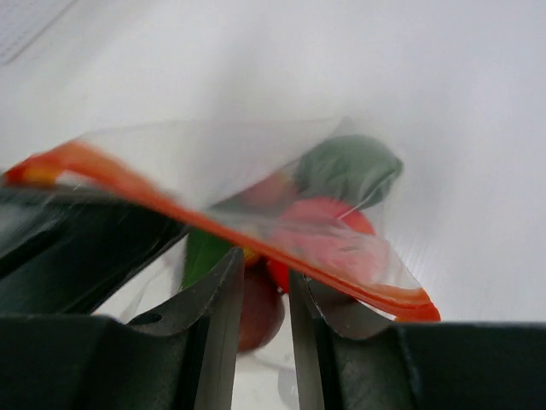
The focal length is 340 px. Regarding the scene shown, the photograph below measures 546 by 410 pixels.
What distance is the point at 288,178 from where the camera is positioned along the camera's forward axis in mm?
350

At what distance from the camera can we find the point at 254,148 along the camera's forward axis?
0.357 metres

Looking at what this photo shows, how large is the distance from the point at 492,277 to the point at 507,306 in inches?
1.16

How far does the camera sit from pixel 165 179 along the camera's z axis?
36.8 centimetres

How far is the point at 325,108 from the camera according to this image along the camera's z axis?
0.350m

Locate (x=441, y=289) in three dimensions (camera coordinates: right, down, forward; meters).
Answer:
(0.164, 0.080, 0.323)

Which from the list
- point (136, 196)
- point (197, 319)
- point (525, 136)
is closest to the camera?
point (197, 319)

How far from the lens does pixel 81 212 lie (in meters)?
0.095

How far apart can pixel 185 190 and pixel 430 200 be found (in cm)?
25.4

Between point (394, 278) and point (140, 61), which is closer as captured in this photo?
point (394, 278)

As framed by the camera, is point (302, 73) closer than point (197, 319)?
No

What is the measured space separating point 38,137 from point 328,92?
34.2 cm

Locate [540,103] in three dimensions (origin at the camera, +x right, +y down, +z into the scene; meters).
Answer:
(0.260, -0.101, 0.321)

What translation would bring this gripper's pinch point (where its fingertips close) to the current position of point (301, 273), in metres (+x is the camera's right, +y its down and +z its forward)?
(0.013, 0.002, -0.037)

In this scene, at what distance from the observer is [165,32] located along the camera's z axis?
0.382m

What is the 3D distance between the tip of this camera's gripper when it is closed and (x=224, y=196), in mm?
216

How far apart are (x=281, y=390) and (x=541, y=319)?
0.258 m

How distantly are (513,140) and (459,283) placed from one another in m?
0.149

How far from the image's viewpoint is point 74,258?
9.5 centimetres

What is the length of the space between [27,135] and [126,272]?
1.314 feet

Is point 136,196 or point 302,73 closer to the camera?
point 136,196

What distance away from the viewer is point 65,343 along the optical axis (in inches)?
1.23

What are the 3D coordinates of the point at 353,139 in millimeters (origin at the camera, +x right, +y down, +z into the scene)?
(83, -70, 344)

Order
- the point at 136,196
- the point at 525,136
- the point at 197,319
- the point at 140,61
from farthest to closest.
the point at 140,61 > the point at 525,136 > the point at 136,196 > the point at 197,319

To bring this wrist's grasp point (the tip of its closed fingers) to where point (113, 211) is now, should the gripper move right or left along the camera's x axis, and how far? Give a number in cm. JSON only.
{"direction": "left", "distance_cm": 4.3}

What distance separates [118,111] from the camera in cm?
38.3

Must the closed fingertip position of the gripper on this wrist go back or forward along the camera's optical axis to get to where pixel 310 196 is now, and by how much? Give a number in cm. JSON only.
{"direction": "forward", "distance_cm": 19.3}
